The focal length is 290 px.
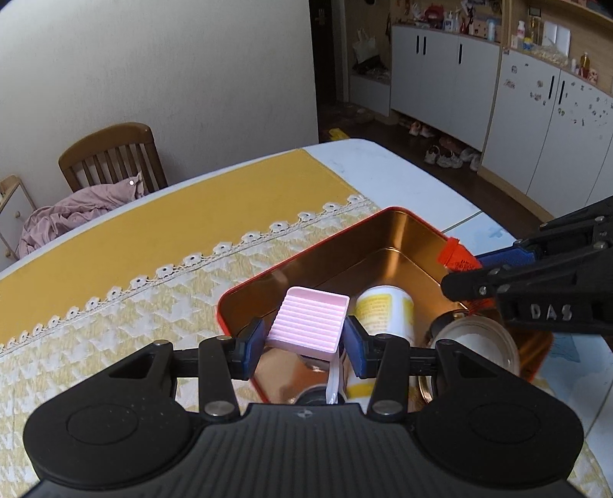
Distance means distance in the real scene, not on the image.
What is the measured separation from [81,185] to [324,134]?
1314mm

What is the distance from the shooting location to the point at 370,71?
7.663 ft

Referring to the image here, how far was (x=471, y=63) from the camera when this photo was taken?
1327mm

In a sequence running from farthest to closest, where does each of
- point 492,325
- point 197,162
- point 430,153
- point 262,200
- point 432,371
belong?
point 430,153 → point 197,162 → point 262,200 → point 492,325 → point 432,371

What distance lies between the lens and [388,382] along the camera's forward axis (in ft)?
0.232

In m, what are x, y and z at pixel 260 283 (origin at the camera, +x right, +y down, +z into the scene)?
(-0.032, 0.020, 0.207)

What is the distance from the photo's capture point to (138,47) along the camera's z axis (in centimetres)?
66.1

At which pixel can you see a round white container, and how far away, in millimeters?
(479, 341), 173 millimeters

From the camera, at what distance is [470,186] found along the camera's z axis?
64.89 inches

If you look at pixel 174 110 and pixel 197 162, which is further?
pixel 197 162

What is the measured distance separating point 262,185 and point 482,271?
328mm

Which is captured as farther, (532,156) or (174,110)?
(532,156)

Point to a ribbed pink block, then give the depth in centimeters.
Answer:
(308, 322), 15.8 centimeters

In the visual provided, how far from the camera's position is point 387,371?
0.255ft

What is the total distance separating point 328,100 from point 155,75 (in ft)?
7.763

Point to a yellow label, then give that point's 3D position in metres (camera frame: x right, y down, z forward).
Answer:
[383,310], at (0.054, 0.038, 0.188)

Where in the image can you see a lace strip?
(193, 260)

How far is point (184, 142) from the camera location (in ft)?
3.244

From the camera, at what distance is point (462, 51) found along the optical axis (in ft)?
4.345

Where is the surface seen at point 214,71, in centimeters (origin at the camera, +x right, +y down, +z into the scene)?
(-33.0, -67.7, 86.3)

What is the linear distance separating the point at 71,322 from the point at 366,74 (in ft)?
9.620
